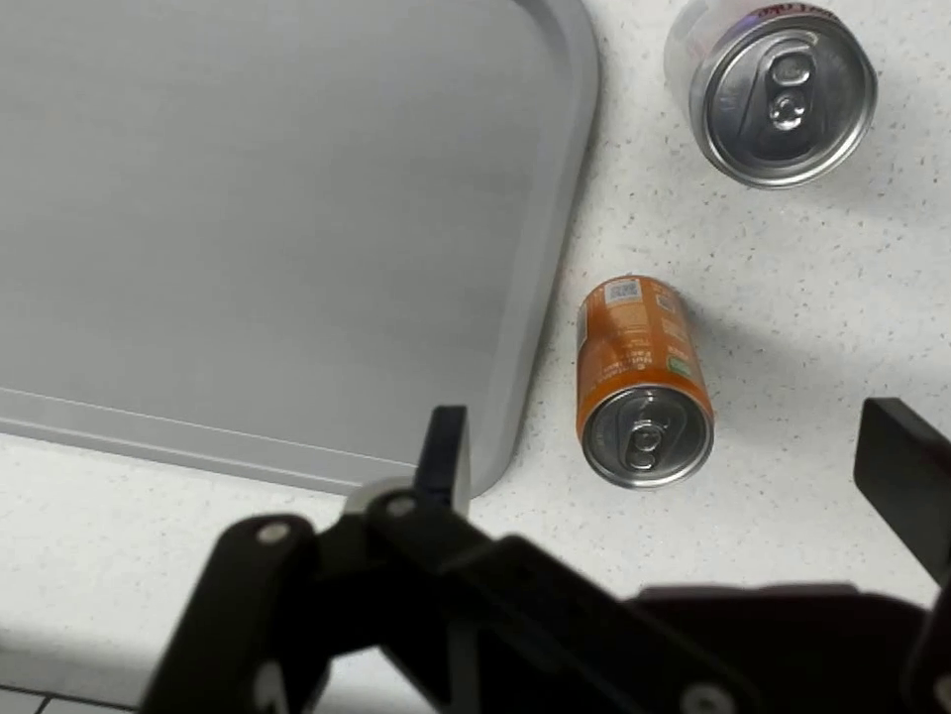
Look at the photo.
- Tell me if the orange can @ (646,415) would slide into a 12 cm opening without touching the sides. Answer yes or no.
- yes
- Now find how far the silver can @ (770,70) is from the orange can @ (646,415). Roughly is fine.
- 13 cm
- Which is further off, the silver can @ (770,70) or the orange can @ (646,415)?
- the orange can
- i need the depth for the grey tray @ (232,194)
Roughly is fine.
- 36 cm
